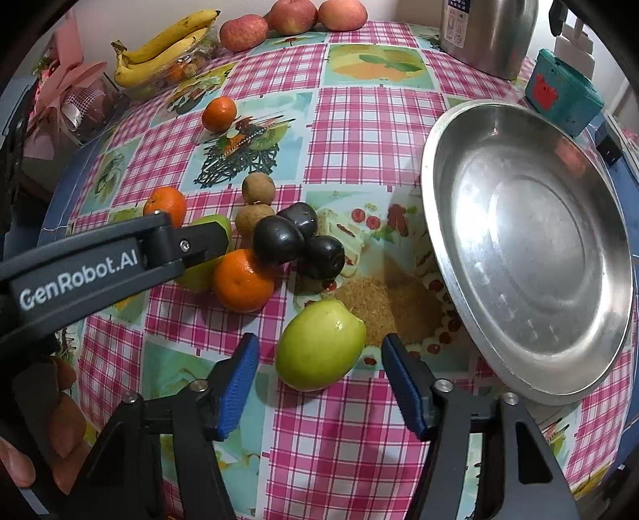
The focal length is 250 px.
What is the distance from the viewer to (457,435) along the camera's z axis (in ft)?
0.156

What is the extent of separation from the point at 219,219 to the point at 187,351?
98mm

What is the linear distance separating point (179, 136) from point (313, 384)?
0.285 meters

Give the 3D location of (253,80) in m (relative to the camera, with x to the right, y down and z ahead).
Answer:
(-0.077, -0.231, 0.215)

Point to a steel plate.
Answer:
[531, 248]

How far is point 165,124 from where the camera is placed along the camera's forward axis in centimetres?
23.0

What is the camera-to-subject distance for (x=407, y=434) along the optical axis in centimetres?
11.7

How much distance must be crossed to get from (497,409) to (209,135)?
0.296 metres

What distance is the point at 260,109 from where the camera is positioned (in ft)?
0.656

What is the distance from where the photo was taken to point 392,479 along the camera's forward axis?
0.349 ft

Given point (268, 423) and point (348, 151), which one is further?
point (348, 151)

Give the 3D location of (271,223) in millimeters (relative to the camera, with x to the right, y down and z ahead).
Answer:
(-24, -27, 123)

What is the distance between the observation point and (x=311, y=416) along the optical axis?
0.131m

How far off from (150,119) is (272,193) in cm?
29.1

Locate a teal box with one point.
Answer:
(563,95)

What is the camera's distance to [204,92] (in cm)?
22.9

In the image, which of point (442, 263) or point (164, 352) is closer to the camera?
point (442, 263)

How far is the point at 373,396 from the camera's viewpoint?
0.129 m
